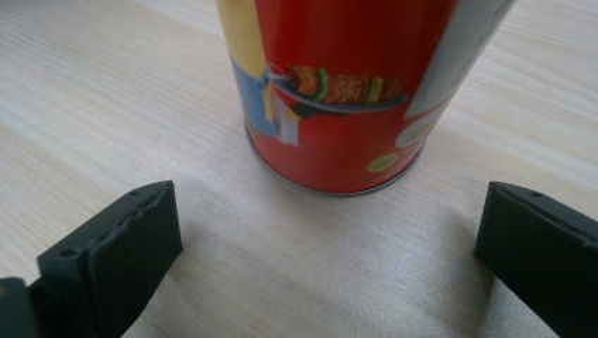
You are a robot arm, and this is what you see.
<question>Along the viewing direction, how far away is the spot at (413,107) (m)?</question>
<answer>Looks like 0.07 metres.</answer>
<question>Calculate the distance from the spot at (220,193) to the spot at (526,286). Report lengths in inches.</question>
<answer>3 inches or so.</answer>
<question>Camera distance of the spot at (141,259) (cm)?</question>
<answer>I'd estimate 6 centimetres.</answer>
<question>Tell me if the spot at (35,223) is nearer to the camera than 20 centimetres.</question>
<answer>Yes</answer>
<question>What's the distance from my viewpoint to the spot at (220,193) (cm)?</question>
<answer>Roughly 11 centimetres.</answer>
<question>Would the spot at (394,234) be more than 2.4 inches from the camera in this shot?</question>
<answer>Yes</answer>
